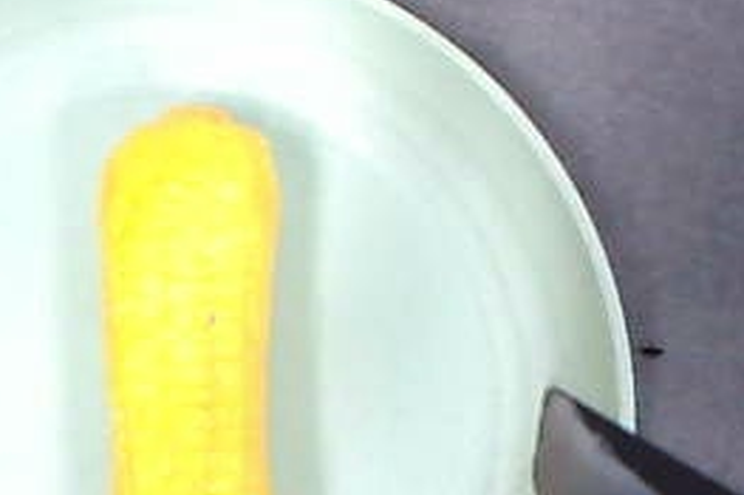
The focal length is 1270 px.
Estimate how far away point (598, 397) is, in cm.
27.2
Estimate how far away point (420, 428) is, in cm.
28.8
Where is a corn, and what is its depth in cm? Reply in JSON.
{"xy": [190, 179], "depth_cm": 26.8}
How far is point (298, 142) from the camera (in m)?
0.306
